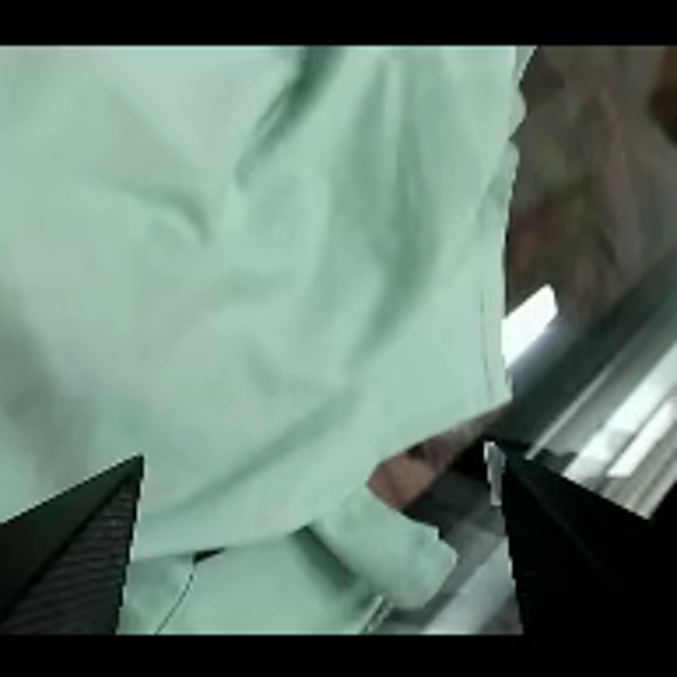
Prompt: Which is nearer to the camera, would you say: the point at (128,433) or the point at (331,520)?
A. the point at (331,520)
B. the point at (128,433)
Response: B

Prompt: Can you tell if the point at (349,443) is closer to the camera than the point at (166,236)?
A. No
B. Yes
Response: A

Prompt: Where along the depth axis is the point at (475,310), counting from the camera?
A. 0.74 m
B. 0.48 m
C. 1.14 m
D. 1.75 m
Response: B

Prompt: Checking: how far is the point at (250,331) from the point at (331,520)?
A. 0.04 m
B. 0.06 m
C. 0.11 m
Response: C

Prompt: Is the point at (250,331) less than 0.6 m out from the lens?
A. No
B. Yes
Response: B

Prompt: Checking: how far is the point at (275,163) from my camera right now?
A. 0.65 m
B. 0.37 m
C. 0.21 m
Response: B

